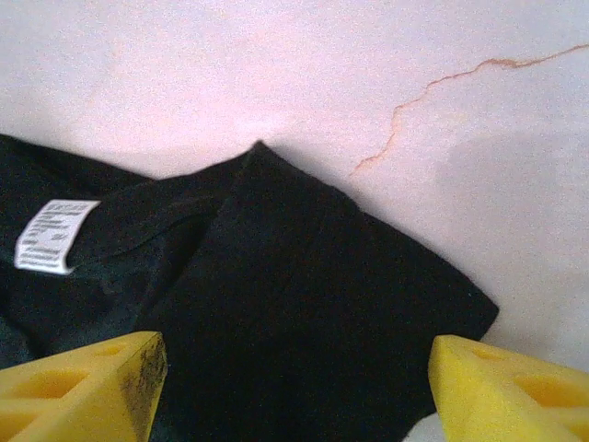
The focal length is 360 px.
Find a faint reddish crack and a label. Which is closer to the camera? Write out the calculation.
Faint reddish crack: pixel (506, 63), depth ≈ 8.8 cm
Label: pixel (43, 244), depth ≈ 12.4 cm
Depths: 8.8 < 12.4
Closer to the camera: faint reddish crack
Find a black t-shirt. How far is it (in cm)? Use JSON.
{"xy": [299, 312], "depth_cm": 9.7}
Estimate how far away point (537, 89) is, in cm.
8.6
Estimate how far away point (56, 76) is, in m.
0.166
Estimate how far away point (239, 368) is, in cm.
9.7
